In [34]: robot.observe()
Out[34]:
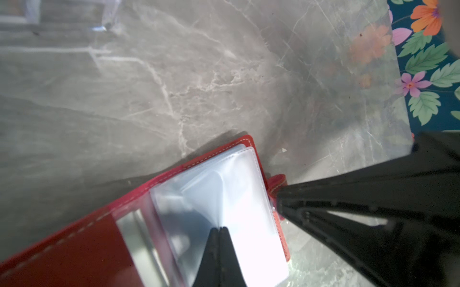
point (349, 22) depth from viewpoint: 27.3 centimeters.
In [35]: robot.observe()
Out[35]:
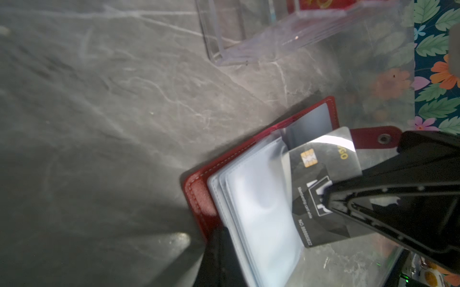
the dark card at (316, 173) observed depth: 11.9 centimeters.
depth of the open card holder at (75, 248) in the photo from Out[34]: 7.3 centimeters.
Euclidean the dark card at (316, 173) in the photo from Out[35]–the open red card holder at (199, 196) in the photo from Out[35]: 8.8 centimeters.
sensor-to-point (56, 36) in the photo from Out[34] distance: 8.1 centimeters.
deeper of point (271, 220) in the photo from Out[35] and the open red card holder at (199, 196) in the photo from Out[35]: Point (271, 220) in the photo from Out[35].
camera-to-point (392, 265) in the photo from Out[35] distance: 31.5 centimeters.
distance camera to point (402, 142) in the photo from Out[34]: 36.3 centimeters.
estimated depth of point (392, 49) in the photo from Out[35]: 30.2 centimeters.
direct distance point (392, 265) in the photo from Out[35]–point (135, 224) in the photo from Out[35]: 48.4 centimeters.
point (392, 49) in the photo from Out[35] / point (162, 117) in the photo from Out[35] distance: 44.2 centimeters.
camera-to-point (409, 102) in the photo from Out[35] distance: 38.0 centimeters.
